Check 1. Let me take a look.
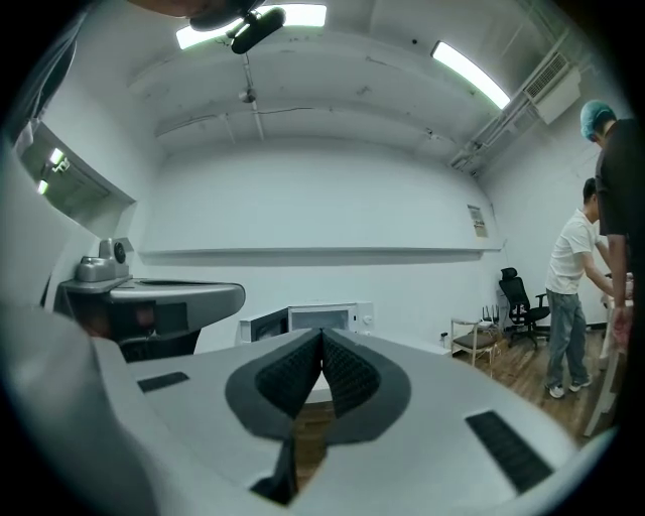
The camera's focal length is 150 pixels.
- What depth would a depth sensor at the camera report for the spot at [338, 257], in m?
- ~1.6 meters.
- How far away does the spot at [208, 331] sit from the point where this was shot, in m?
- ~1.2 meters.
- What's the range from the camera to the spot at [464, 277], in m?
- ~1.7 meters.
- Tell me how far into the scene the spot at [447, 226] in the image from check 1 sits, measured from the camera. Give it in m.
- ~1.7 meters.
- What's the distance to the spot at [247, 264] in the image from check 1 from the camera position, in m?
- ~1.4 meters.
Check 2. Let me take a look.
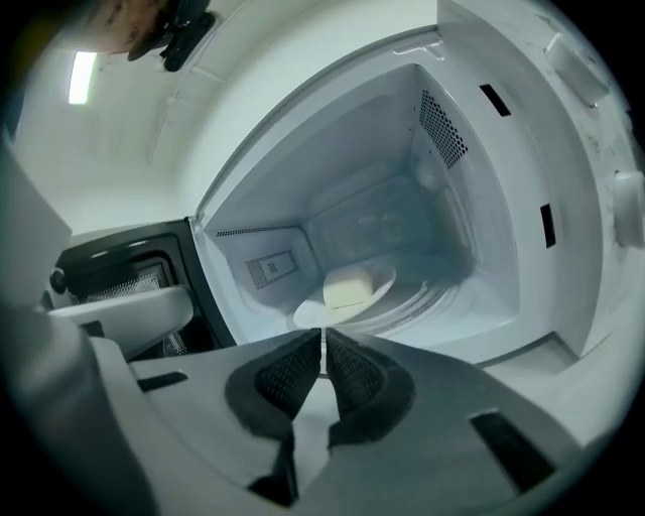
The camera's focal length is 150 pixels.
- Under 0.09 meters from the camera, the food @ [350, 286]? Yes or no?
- No.
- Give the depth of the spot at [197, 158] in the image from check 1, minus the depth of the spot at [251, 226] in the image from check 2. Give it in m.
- 1.3 meters.
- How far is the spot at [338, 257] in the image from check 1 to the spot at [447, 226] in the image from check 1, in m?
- ~1.6 meters.
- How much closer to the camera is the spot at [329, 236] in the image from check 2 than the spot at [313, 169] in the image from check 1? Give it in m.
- 1.2 meters.
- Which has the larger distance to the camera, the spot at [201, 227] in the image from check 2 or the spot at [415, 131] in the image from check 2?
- The spot at [201, 227] in the image from check 2.
